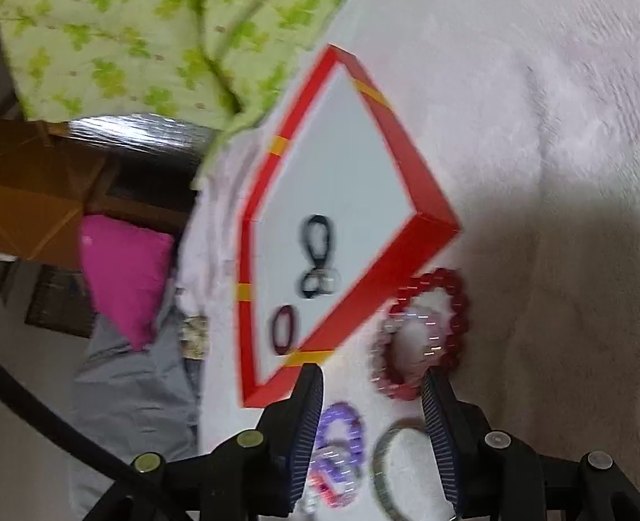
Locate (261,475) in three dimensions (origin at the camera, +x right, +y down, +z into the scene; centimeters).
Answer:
(-1.5, 5.0, 7.1)

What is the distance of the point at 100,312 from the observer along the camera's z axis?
1.107 meters

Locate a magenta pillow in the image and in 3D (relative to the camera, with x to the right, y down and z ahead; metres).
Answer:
[126,271], at (-0.561, 0.022, 0.896)

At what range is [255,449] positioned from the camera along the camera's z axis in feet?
0.244

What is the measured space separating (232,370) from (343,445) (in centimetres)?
31.2

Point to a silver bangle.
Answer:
[407, 477]

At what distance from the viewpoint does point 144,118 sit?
0.951 metres

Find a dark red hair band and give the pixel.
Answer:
[282,329]

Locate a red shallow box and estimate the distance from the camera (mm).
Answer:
(421, 217), 144 mm

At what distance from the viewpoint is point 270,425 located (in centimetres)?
8.7

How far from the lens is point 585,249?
0.318ft

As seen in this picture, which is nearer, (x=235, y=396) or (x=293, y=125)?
(x=293, y=125)

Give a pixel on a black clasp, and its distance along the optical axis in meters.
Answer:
(316, 255), 0.274 meters

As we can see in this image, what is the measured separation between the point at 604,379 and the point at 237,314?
351mm

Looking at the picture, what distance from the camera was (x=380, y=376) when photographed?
17.3cm

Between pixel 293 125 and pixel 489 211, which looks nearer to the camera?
pixel 489 211

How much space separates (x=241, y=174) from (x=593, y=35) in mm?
591

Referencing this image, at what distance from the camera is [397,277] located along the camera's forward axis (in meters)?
0.174

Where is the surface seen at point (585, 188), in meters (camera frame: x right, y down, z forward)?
(0.096, -0.029, 0.099)

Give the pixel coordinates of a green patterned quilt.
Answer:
(163, 6)

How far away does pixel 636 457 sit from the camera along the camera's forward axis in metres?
0.060

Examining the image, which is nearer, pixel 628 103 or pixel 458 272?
pixel 628 103
